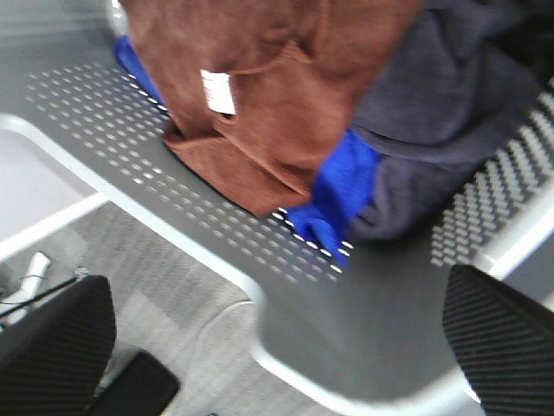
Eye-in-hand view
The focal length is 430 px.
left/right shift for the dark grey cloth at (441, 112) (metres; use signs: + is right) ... +0.10
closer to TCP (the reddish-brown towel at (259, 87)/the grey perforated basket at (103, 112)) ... reddish-brown towel
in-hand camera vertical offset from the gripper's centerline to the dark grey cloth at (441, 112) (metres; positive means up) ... +0.03
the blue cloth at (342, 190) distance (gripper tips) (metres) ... 0.18
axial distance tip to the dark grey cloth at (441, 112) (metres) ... 0.14
